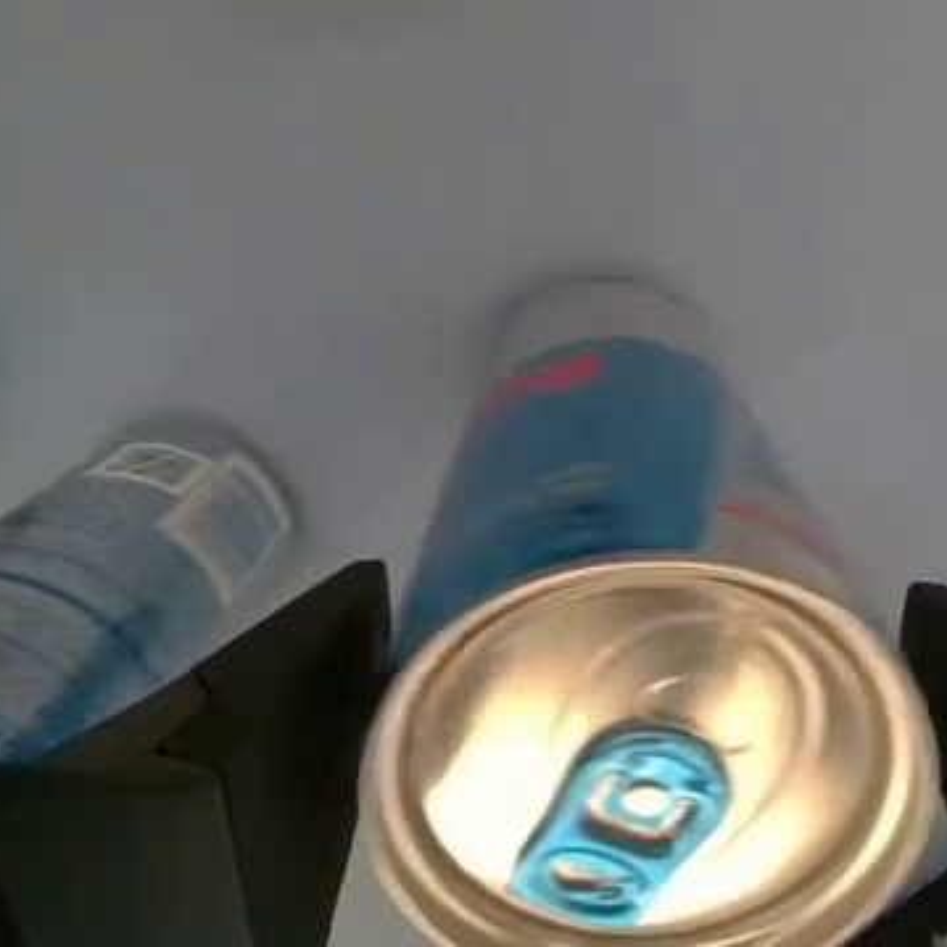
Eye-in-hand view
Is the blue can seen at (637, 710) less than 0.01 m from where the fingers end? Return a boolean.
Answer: False
